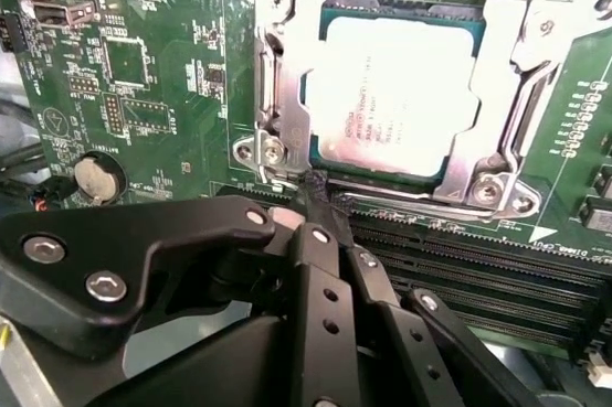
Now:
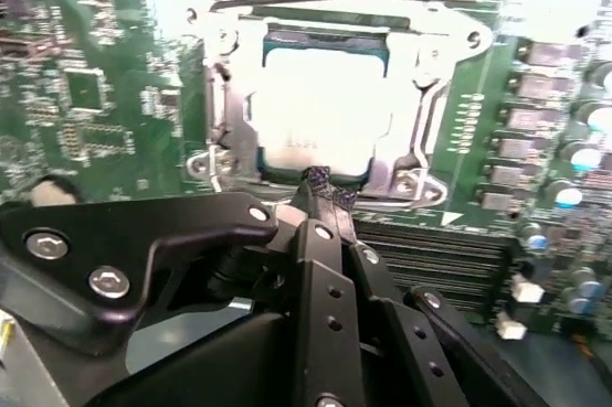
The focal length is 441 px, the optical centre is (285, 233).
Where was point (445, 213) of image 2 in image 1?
[536, 228]
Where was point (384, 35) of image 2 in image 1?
[481, 2]
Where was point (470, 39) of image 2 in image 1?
[598, 6]
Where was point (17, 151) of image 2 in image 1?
[61, 124]
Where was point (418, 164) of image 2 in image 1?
[506, 167]
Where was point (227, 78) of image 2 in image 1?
[279, 53]
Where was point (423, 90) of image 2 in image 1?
[524, 75]
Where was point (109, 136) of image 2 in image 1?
[152, 113]
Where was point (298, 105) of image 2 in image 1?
[362, 88]
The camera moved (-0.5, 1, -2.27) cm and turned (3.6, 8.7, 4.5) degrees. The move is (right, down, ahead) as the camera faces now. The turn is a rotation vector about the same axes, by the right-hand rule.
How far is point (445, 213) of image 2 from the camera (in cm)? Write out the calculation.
Same point in image 1: (536, 228)
Lens distortion: small
Without the rotation = (536, 228) rotated by (-3.6, -8.7, -4.5) degrees = (454, 239)
Parallax in y = 239 - 213 = 26 px
Pixels from centre = 239 - 233 = 6 px
Depth = (focal length * move down - pixels from centre * move ahead) / parallax = (441 * 1 - 6 * (-2.27)) / 26 = (441 - (-13.62)) / 26 = 454.62 / 26 = 17.5 cm
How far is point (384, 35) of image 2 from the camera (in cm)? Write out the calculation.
Same point in image 1: (481, 2)
Lens distortion: small
Without the rotation = (481, 2) rotated by (-3.6, -8.7, -4.5) degrees = (385, 36)
Parallax in x = 385 - 384 = 1 px, too small to triangulate
Depth by eye: about 14.0 cm
